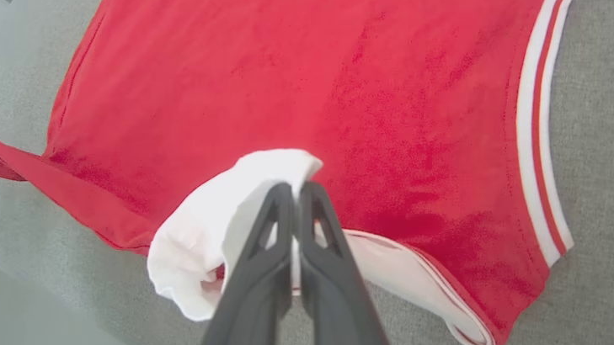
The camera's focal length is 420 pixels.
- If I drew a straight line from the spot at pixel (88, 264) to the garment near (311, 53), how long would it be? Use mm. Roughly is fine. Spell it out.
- Two hundred fifty-one millimetres.
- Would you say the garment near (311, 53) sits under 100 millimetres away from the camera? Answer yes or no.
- No.
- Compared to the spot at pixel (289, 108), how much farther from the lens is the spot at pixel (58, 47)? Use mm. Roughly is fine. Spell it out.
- One hundred seventy-four millimetres.
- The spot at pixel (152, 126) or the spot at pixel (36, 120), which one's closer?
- The spot at pixel (152, 126).
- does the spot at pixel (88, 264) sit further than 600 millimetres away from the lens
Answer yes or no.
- No.
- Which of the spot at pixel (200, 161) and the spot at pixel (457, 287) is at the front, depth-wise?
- The spot at pixel (457, 287).
